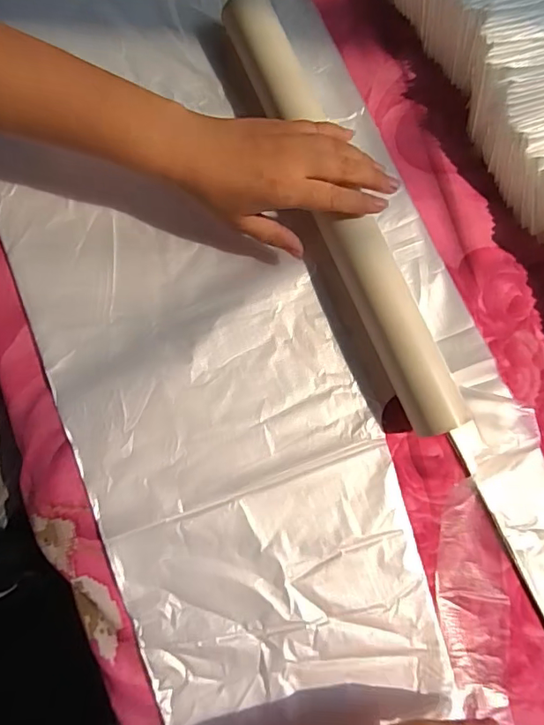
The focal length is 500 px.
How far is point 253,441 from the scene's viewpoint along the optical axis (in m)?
0.371

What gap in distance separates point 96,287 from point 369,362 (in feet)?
0.712

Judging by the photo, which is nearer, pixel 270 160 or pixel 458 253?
pixel 270 160

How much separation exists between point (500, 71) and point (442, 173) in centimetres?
7.9

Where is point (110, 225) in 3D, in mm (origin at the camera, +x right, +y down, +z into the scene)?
(-129, -110, 373)

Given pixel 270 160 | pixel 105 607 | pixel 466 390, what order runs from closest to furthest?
pixel 270 160, pixel 105 607, pixel 466 390

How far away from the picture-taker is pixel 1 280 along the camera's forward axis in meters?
0.364

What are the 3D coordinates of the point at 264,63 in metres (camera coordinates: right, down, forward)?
(-0.008, -0.241, 0.375)

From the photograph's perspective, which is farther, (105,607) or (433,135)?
(433,135)

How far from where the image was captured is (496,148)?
0.383 meters

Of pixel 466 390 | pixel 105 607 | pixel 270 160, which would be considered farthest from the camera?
pixel 466 390

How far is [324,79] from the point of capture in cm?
39.2

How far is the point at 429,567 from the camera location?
37.5 cm

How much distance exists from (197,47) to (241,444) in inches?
12.98

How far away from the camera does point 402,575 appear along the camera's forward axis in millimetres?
371

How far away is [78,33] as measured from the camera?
385 millimetres

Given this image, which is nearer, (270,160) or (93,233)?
(270,160)

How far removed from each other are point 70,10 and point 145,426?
354 mm

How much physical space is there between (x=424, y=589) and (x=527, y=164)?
0.315m

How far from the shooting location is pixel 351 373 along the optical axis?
0.384 metres

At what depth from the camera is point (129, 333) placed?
368 millimetres

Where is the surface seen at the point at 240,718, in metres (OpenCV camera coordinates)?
(-0.024, 0.233, 0.355)

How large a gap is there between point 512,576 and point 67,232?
412mm
